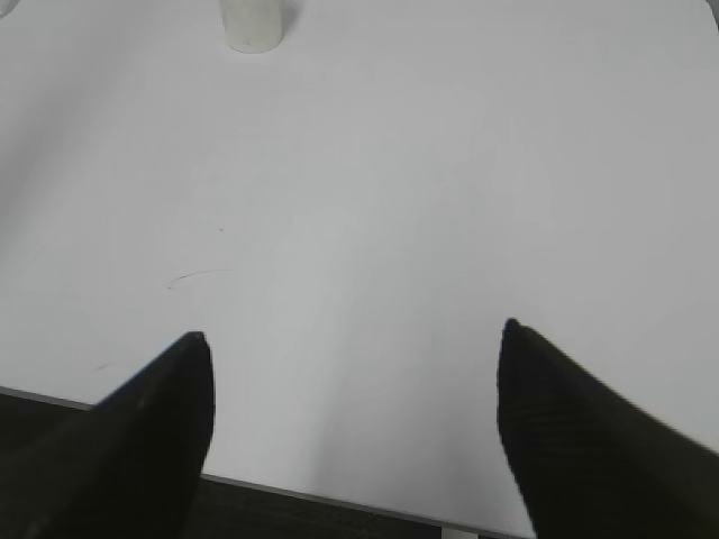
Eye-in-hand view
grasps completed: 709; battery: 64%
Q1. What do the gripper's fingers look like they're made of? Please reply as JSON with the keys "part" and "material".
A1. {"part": "gripper fingers", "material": "unclear, they are too dark and blurry to tell"}

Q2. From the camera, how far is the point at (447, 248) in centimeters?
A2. 41.2 centimetres

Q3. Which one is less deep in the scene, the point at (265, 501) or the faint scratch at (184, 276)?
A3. the point at (265, 501)

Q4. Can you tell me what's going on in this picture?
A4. A gripper's two dark, blurry fingers hover over a mostly empty white tabletop with a few faint dark marks and a pale round-based object at the top edge.

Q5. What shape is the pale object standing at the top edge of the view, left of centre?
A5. It looks like a cylinder with a rounded base, cut off by the top of the photo.

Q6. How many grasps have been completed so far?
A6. 709 grasps

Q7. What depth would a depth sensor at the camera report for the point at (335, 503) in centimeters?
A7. 31.3 centimetres

